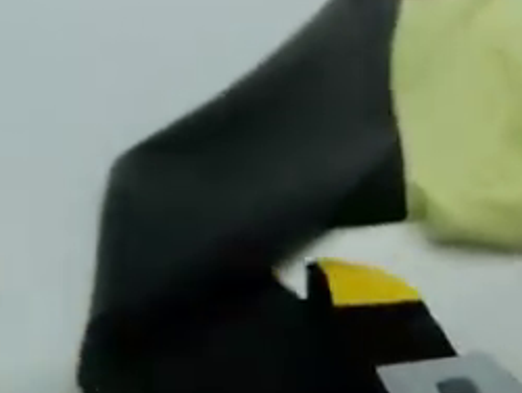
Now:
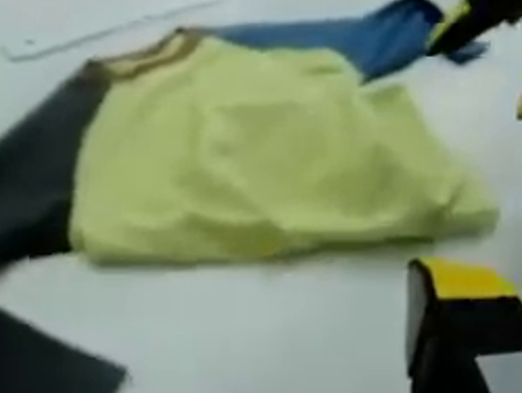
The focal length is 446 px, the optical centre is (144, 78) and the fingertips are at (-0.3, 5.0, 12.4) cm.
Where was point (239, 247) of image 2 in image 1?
out of view
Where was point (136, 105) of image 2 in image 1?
[438, 31]
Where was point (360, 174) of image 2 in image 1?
out of view
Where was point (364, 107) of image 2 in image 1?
out of view
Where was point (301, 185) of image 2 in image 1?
out of view
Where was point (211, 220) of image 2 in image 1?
out of view
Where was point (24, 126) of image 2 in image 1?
[310, 35]
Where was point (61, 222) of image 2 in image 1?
[393, 177]
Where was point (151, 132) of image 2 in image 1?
[463, 71]
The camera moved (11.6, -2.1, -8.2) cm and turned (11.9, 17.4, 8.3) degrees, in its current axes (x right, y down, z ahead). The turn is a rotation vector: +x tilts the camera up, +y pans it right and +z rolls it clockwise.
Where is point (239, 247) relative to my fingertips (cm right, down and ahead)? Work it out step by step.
In image 1: out of view, so can't triangulate
Depth ~ 24.5 cm
Right of the camera ~ 5.5 cm
Down from the camera ~ 10.0 cm
Offset = (right, down, depth) - fingertips = (5.5, 10.0, 24.5) - (-0.3, 5.0, 12.4) = (5.8, 5.0, 12.1) cm
Between the fingers? no
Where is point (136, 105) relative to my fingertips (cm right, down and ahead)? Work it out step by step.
In image 1: (438, 31)
Lens distortion: too large to triangulate
Depth ~ 37.9 cm
Right of the camera = (x - centre x) * depth / focal length = (136 - 144) * 37.9 / 446 = -0.7 cm
Down from the camera = (y - centre y) * depth / focal length = (105 - 78) * 37.9 / 446 = 2.3 cm
Offset = (right, down, depth) - fingertips = (-0.7, 2.3, 37.9) - (-0.3, 5.0, 12.4) = (-0.4, -2.7, 25.5) cm
Between the fingers? no
